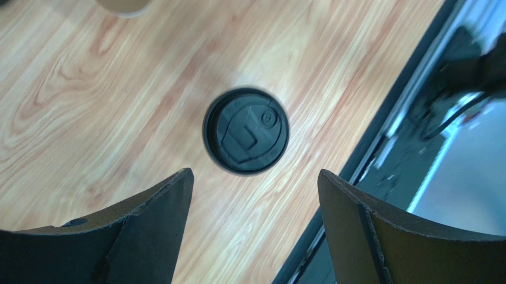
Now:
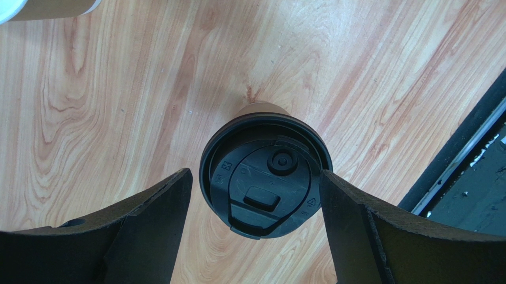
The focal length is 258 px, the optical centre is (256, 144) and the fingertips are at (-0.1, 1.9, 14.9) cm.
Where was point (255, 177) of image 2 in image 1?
[249, 120]
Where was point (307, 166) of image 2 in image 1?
[280, 126]
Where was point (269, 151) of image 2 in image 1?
[262, 106]
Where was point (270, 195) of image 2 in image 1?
[251, 137]
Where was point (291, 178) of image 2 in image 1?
[268, 132]
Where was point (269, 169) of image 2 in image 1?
[258, 120]
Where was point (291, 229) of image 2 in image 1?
[255, 167]
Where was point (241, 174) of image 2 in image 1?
[242, 115]
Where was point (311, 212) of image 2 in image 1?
[270, 161]
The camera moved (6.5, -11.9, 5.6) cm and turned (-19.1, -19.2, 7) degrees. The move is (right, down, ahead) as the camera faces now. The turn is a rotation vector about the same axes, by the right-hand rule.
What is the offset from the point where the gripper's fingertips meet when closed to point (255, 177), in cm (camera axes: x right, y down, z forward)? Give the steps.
Same point in image 1: (249, 120)
Lens distortion: small
Without the rotation = (249, 120) rotated by (19.1, 19.2, -7) degrees = (333, 18)
Shift in y = 18 - 177 = -159 px
Pixels from centre = 18 - 144 = -126 px
Depth = (focal length · move down - pixels from centre · move ahead) / shift = (258 · (-11.9) - (-126) · 5.6) / (-159) = (-3070.2 - (-705.6)) / (-159) = -2364.6 / (-159) = 14.9 cm
Right of the camera = (x - centre x) · depth / focal length = (255 - 256) · 14.9 / 258 = -0.1 cm
Down from the camera = (y - centre y) · depth / focal length = (177 - 144) · 14.9 / 258 = 1.9 cm
From the fingertips = (right, down, depth) - fingertips = (-0.1, 1.9, 14.9) - (-0.1, 1.9, 14.9) = (0.0, 0.0, 0.0) cm
Is that point where the fingertips would close? yes
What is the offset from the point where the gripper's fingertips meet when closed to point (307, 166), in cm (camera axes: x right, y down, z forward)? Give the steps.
Same point in image 1: (280, 126)
Lens distortion: small
Without the rotation = (280, 126) rotated by (19.1, 19.2, -7) degrees = (372, 17)
Shift in y = 17 - 166 = -149 px
Pixels from centre = 17 - 144 = -127 px
Depth = (focal length · move down - pixels from centre · move ahead) / shift = (258 · (-11.9) - (-127) · 5.6) / (-149) = (-3070.2 - (-711.2)) / (-149) = -2359 / (-149) = 15.8 cm
Right of the camera = (x - centre x) · depth / focal length = (307 - 256) · 15.8 / 258 = 3.1 cm
Down from the camera = (y - centre y) · depth / focal length = (166 - 144) · 15.8 / 258 = 1.3 cm
From the fingertips = (right, down, depth) - fingertips = (3.1, 1.3, 15.8) - (-0.1, 1.9, 14.9) = (3.2, -0.6, 0.9) cm
Is that point where the fingertips would close? maybe
